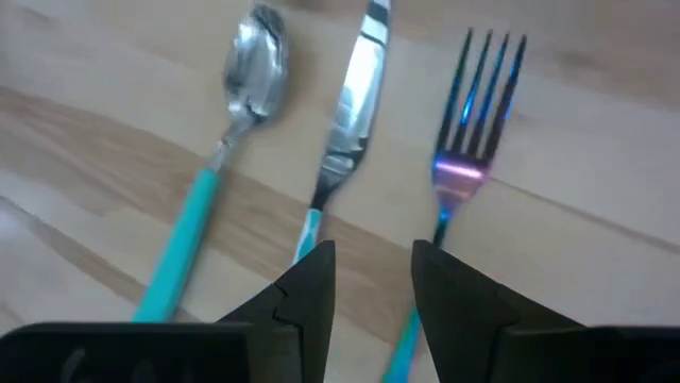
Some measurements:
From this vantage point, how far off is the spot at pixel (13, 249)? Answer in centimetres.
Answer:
25.4
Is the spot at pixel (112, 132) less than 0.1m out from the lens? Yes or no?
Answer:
No
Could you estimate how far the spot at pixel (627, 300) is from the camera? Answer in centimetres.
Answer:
13.0
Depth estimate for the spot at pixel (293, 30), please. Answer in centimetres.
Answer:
16.9
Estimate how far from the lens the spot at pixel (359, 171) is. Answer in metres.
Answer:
0.162
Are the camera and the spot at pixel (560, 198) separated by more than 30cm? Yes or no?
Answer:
No
